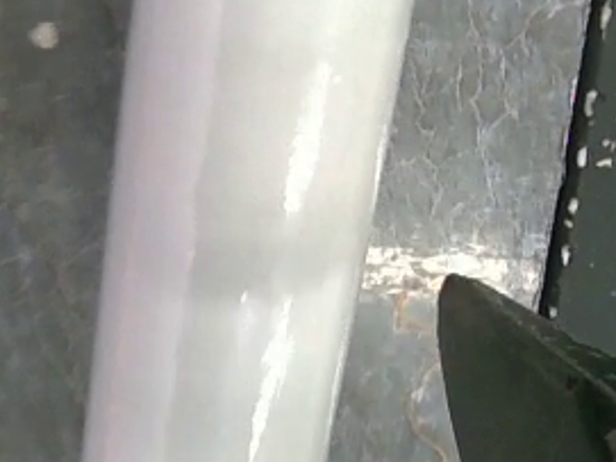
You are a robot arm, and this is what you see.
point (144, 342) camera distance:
8 inches
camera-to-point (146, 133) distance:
8 inches
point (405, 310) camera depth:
11 inches
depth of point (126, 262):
8 inches
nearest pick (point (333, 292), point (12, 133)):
point (333, 292)
